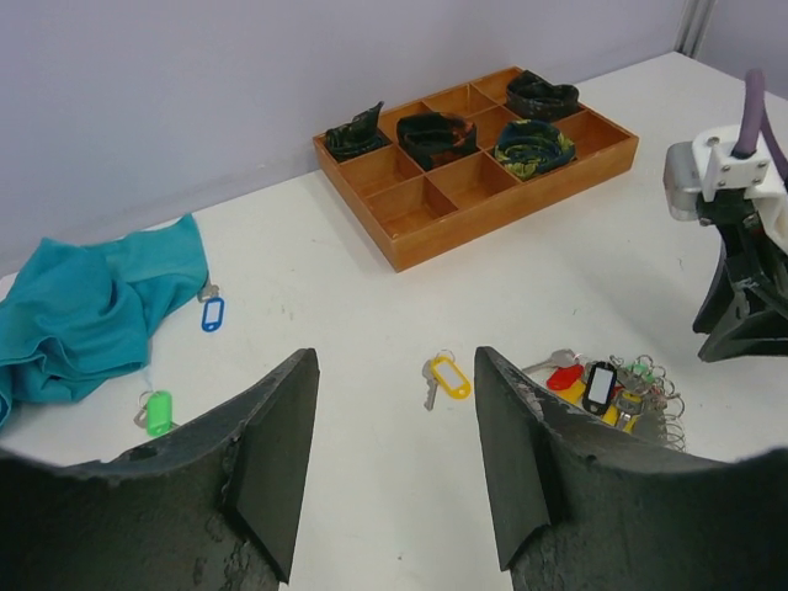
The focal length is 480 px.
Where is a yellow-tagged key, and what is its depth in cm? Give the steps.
Pixel: (445, 368)
Edge pixels: (435, 357), (465, 396)
Span in the image = √((465 - 435)² + (396 - 357)²) = 49 px
Real span ≈ 4.7 cm
Depth = focal length × real span / span in the image = 480 × 4.7 / 49 = 46.0 cm
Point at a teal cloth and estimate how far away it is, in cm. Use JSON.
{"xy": [83, 308], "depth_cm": 49.1}
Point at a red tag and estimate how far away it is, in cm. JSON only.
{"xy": [564, 376], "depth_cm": 43.4}
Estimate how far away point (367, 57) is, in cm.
64.4
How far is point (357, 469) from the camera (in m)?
0.399
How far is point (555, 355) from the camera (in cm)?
45.1
